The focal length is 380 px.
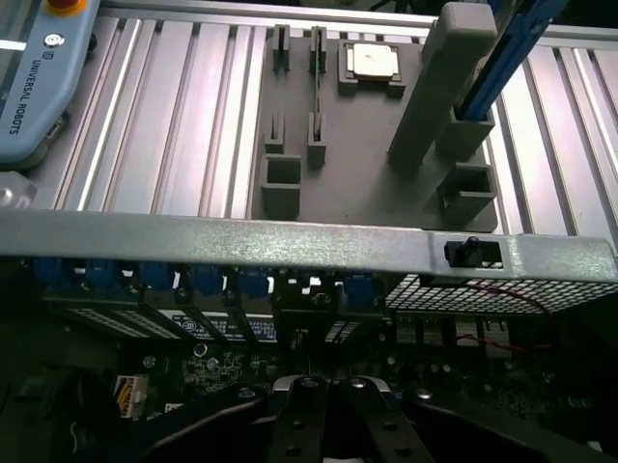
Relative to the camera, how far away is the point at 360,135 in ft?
1.157

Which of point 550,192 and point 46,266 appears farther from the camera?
point 550,192

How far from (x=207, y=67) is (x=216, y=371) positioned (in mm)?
299

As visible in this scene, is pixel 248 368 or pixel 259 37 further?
pixel 259 37

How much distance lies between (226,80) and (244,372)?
28.2 centimetres

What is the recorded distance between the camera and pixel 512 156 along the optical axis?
0.360 m

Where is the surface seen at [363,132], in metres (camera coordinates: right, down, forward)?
(0.052, -0.096, 0.354)

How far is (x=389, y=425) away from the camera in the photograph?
0.085 metres

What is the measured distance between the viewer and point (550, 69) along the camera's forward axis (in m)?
0.410

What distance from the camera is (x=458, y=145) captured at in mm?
337

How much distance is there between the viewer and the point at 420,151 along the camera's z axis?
0.325 meters

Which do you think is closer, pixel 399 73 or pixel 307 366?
pixel 307 366

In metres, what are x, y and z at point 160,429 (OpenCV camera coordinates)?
(-0.033, 0.043, 0.084)

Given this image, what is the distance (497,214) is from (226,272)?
26.9 centimetres

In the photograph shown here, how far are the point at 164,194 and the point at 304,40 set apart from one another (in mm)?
221

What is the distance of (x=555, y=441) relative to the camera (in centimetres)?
7.9

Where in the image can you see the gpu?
(328,384)

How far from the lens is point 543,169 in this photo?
0.355m
